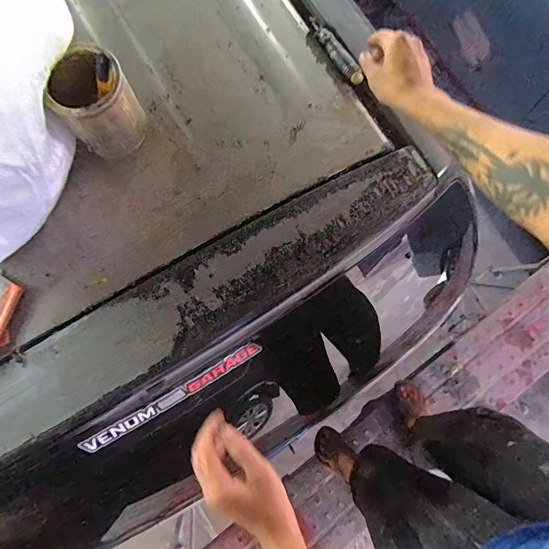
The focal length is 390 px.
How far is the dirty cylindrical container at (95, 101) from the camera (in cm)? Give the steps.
Endpoints: (58, 60), (140, 146)
True span ~ 15.8 cm
Apparent span = sqrt((140 - 58)**2 + (146 - 60)**2) = 119 px
Depth = focal length * true span / apparent span = 390 * 15.8 / 119 = 51.8 cm
